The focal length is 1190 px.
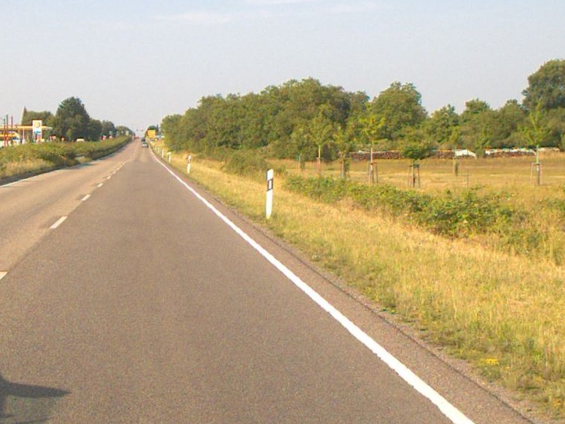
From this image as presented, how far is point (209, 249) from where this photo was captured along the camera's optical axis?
19758mm

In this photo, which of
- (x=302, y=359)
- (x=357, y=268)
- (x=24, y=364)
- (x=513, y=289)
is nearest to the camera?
(x=24, y=364)

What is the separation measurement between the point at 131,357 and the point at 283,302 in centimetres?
380

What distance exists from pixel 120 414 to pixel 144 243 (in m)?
13.7

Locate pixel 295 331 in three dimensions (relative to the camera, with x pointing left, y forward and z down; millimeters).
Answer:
(-110, 10907, 1020)

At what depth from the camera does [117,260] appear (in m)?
17.5

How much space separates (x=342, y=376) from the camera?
8.80 metres

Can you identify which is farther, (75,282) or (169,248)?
(169,248)

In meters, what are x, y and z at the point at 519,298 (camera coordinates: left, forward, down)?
(-2.58, 13.50, 0.90)

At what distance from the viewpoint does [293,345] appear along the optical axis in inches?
394

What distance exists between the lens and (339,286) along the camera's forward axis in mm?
15145

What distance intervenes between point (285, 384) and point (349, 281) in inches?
285

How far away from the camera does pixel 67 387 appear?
313 inches

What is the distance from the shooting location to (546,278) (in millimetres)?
17092

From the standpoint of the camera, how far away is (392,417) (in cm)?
733

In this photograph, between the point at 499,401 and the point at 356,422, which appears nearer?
the point at 356,422

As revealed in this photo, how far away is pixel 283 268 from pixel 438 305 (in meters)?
4.42

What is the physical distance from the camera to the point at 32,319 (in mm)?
11210

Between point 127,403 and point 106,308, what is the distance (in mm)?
4658

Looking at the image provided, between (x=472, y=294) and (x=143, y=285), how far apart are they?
3827 millimetres

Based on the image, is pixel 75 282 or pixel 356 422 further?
pixel 75 282

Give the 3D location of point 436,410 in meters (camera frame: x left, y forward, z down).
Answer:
(-0.94, 7.55, 1.16)

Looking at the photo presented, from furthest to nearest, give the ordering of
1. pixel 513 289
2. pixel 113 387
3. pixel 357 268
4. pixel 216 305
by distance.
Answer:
pixel 357 268
pixel 513 289
pixel 216 305
pixel 113 387
